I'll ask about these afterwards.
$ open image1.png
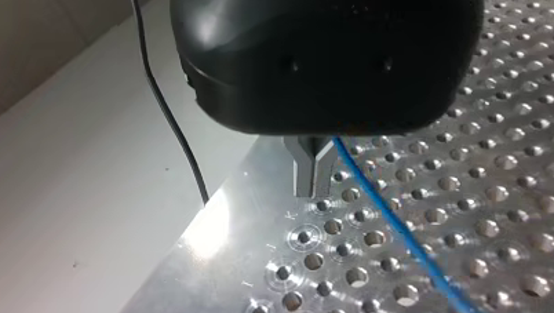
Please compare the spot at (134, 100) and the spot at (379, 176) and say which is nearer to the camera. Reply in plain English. The nearer to the camera, of the spot at (134, 100) and the spot at (379, 176), is the spot at (379, 176).
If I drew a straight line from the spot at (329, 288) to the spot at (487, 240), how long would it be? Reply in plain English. From the spot at (329, 288) to the spot at (487, 240) it is 66 millimeters.
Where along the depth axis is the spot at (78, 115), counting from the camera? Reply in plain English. The camera sees the spot at (78, 115) at a depth of 1821 millimeters.
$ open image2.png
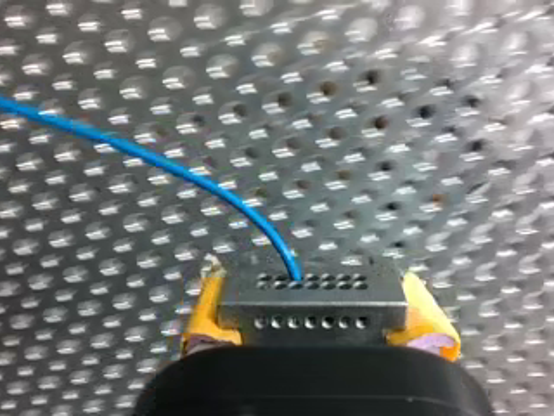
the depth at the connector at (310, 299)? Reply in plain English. The z-distance from the camera to the connector at (310, 299) is 111 millimeters.
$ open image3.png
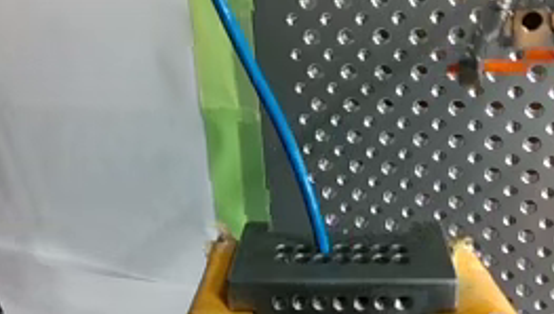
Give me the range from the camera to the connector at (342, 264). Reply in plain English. Looking through the camera, the connector at (342, 264) is about 115 millimeters away.
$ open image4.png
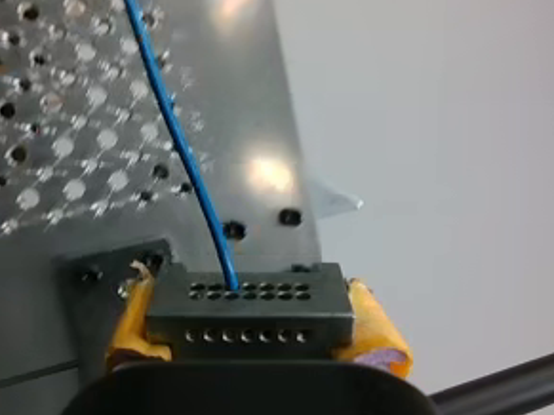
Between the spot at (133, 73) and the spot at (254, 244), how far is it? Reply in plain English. As the crow flies, the spot at (254, 244) to the spot at (133, 73) is 98 millimeters.
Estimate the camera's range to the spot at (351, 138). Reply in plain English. The camera's distance to the spot at (351, 138) comes out to 320 millimeters.
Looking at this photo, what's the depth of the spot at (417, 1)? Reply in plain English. The estimated depth of the spot at (417, 1) from the camera is 327 millimeters.
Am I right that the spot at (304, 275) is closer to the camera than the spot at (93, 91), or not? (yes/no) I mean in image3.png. yes
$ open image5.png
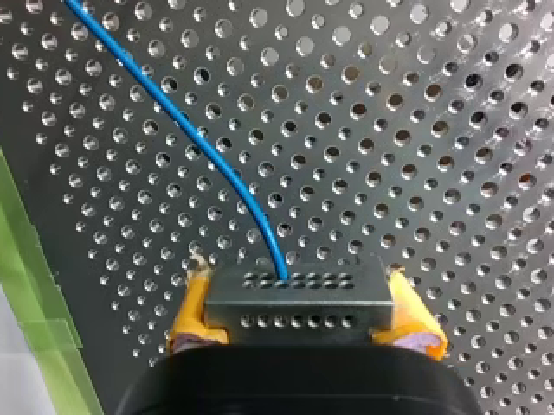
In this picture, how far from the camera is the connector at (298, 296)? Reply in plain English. Seen from the camera, the connector at (298, 296) lies at a depth of 112 millimeters.
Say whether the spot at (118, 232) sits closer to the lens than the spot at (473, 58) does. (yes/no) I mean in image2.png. no
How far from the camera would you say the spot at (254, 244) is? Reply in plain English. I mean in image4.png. Measured from the camera, the spot at (254, 244) is 282 millimeters away.
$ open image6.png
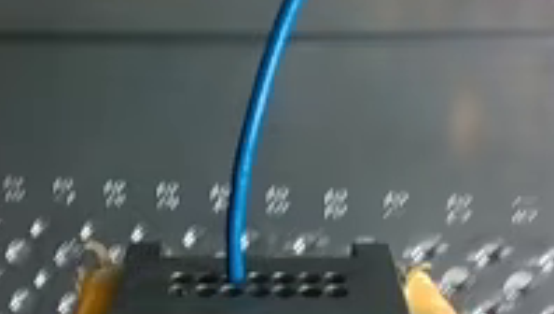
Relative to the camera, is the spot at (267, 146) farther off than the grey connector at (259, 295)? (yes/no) yes
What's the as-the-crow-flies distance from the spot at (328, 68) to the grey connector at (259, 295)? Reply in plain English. Measured point to point, the spot at (328, 68) and the grey connector at (259, 295) are 163 millimeters apart.
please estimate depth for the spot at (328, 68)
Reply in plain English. Along the camera's viewing axis, the spot at (328, 68) is 272 millimeters out.
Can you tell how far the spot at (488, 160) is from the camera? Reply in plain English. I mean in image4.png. The spot at (488, 160) lies at roughly 351 millimeters from the camera.
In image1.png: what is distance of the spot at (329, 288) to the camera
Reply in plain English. The spot at (329, 288) sits 170 millimeters from the camera.
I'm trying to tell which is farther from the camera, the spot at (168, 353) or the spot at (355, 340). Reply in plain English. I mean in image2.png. Of the spot at (168, 353) and the spot at (355, 340), the one farther from the camera is the spot at (168, 353).
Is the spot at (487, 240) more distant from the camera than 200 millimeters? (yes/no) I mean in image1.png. no
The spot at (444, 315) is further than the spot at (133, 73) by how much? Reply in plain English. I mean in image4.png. The spot at (444, 315) is farther from the camera than the spot at (133, 73) by 94 millimeters.
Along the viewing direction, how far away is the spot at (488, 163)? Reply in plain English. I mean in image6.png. The estimated depth of the spot at (488, 163) from the camera is 268 millimeters.
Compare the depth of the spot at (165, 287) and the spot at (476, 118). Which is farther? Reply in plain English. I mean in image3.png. Of the spot at (165, 287) and the spot at (476, 118), the camera is farther from the spot at (165, 287).
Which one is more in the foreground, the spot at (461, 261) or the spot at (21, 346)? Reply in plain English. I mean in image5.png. Checking the spot at (461, 261) against the spot at (21, 346), the one with less depth is the spot at (461, 261).
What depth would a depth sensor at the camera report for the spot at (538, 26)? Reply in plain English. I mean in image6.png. The depth of the spot at (538, 26) is 257 millimeters.
